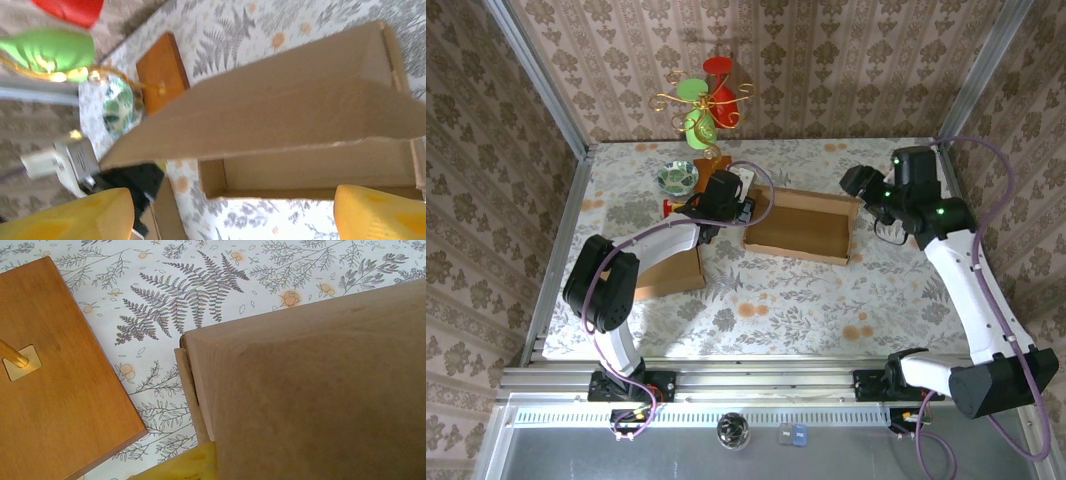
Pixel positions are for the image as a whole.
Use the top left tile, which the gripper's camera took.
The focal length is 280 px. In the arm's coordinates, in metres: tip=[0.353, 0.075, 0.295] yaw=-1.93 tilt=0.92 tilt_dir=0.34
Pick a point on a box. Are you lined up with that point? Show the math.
Box: at (314, 169)
Spot straight below the gripper: (396, 167)
Error right in the image ≈ -0.091 m
Error up in the image ≈ -0.004 m
Image right, in the arm's axes = (cos(yaw), sin(yaw)) = (cos(-1.93), sin(-1.93)) = (-0.352, -0.936)
Image up, in the arm's axes = (-sin(yaw), cos(yaw)) = (0.936, -0.352)
Move = error right × image right + error up × image up = -0.091 × (-0.352, -0.936) + (-0.004) × (0.936, -0.352) = (0.028, 0.087) m
Target = tip + move = (0.353, 0.075) + (0.028, 0.087) = (0.381, 0.162) m
Length of the move = √(0.028² + 0.087²) = 0.091 m
Lined up (within 0.02 m)? 0.091 ≥ 0.02, so no
